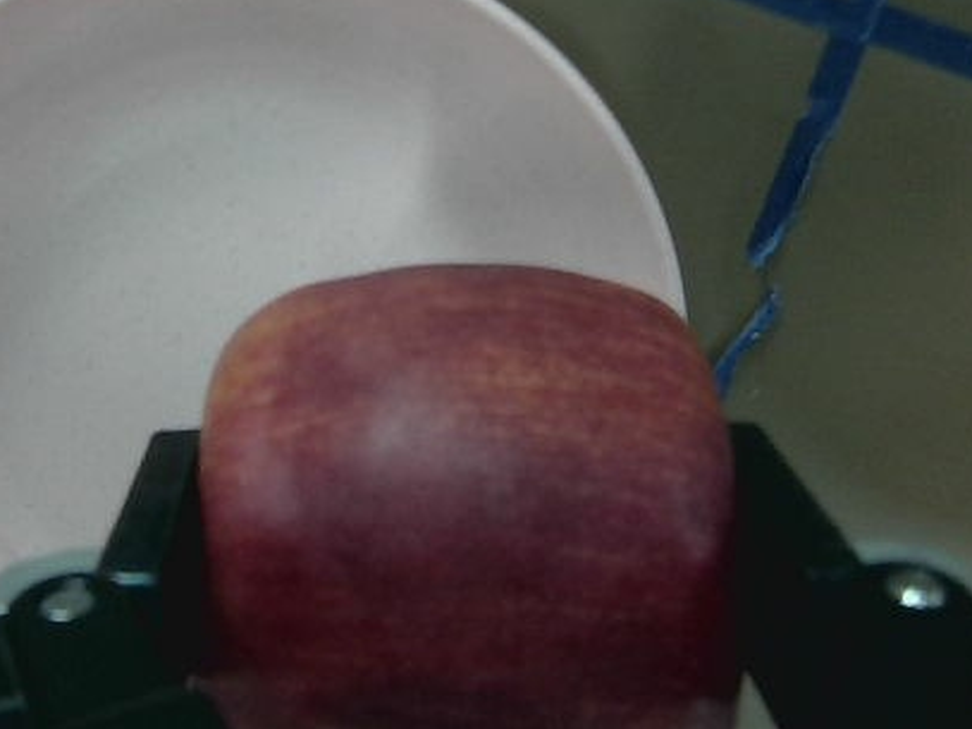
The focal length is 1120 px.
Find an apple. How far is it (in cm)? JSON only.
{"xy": [466, 479], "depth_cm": 12.2}
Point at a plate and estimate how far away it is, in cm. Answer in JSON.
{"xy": [180, 123], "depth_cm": 25.3}
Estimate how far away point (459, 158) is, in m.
0.258
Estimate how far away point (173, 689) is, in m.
0.086
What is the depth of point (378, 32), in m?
0.244
